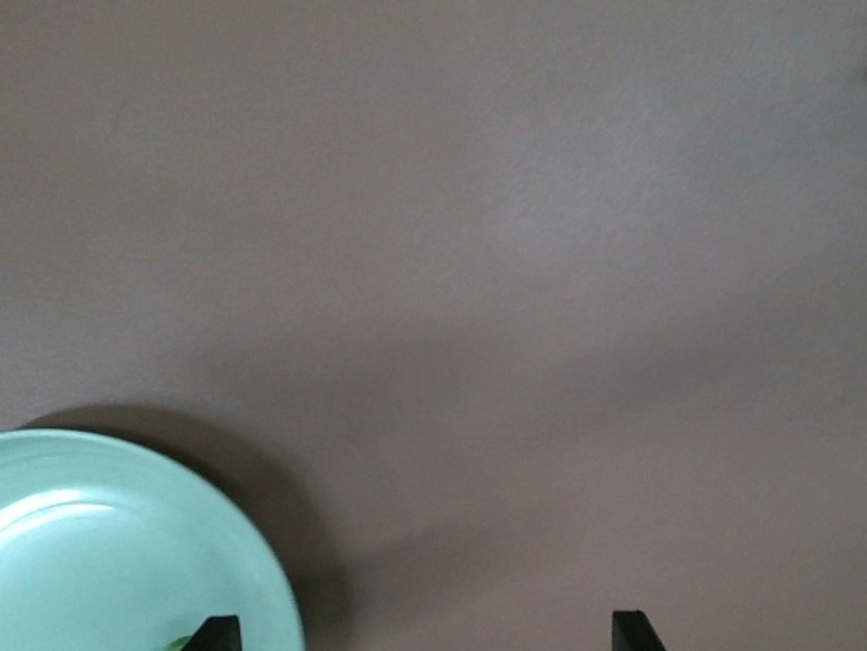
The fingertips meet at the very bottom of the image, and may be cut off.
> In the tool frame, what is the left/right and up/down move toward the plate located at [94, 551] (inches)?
Left by 6.1 in / down by 0.9 in
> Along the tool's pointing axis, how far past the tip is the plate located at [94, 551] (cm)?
11.2 cm
